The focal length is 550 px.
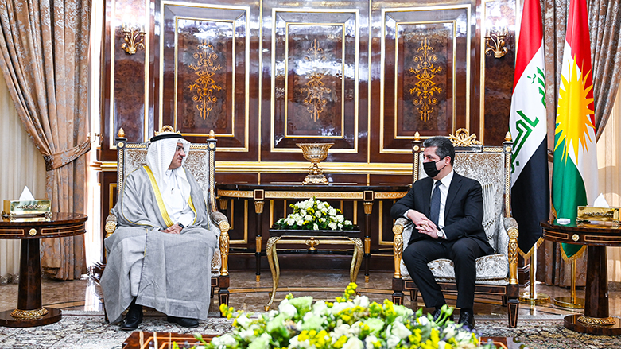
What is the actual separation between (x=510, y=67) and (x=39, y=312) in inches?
167

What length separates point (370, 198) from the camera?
4738 mm

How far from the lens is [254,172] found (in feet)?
17.4

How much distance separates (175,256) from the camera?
3348mm

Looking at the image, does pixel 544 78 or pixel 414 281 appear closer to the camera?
pixel 414 281

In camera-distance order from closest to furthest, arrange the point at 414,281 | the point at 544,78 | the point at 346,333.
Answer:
1. the point at 346,333
2. the point at 414,281
3. the point at 544,78

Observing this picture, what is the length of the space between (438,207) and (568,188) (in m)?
1.15

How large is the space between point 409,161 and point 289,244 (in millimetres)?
1421

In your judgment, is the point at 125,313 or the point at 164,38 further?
the point at 164,38

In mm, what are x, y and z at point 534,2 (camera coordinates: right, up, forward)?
(1759, 1347, 4348)

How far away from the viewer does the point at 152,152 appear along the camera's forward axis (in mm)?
3742

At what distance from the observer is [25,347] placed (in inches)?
115

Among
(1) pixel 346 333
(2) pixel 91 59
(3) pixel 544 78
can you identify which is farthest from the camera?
(2) pixel 91 59

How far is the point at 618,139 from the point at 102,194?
4503 mm

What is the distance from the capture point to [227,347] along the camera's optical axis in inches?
49.8

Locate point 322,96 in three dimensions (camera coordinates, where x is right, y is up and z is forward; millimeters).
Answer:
(116, 758, 5395)

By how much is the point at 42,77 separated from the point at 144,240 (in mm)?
2109

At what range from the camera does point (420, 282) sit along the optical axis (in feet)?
11.0

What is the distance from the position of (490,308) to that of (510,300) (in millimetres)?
644

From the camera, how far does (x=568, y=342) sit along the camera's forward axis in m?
3.10

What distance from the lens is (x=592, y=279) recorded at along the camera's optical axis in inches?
134

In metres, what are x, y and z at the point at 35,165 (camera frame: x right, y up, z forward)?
(-2.38, 0.08, 4.80)
